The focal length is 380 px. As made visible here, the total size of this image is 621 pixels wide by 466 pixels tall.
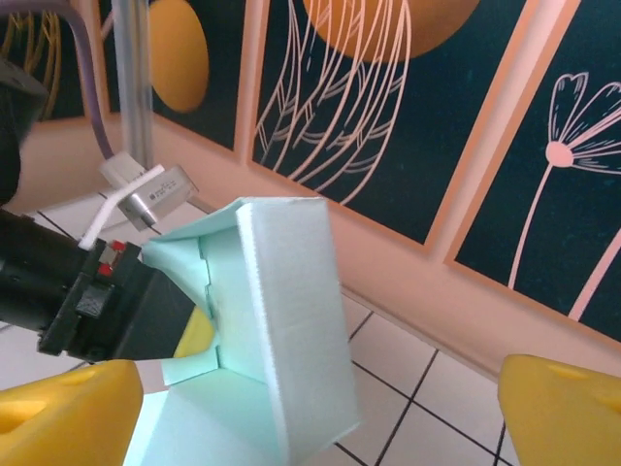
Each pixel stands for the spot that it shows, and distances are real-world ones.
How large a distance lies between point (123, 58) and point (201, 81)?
0.526 feet

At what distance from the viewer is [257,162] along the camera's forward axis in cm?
62.4

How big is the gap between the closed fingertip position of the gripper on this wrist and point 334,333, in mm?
70

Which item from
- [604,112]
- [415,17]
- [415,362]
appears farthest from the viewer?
[415,362]

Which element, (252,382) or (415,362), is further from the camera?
(415,362)

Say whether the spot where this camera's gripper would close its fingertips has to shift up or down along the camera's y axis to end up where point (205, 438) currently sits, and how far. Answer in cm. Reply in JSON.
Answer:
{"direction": "down", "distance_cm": 7.3}

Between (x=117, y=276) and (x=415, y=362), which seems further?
(x=415, y=362)

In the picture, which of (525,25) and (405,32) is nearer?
(525,25)

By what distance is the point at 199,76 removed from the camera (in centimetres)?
63.0

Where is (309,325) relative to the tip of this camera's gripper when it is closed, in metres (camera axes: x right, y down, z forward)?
(-0.003, 0.001, 0.059)

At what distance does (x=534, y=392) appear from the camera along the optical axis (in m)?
0.080

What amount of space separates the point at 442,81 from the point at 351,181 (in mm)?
172

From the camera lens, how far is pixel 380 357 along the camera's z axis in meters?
0.484

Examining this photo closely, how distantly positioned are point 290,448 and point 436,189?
0.395 metres

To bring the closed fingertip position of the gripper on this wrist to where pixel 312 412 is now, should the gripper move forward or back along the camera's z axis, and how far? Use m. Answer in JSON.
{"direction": "forward", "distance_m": 0.055}

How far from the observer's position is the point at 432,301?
0.530 metres

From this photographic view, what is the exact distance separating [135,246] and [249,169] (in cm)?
44.0

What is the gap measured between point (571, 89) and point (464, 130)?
0.103 meters

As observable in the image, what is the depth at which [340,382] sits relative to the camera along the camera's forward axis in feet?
0.527

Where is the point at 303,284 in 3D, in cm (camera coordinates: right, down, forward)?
(-0.3, 1.9, 15.2)

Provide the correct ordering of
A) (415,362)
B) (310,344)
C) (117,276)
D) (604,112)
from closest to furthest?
1. (310,344)
2. (117,276)
3. (604,112)
4. (415,362)

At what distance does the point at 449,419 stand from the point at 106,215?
1.331 ft

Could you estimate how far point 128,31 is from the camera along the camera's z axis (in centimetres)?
64.6

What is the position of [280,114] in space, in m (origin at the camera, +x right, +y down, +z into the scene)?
(-0.043, -0.181, 0.565)

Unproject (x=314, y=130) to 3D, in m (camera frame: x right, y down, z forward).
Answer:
(0.007, -0.150, 0.541)

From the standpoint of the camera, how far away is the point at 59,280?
8.06 inches

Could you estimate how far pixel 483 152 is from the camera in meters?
0.427
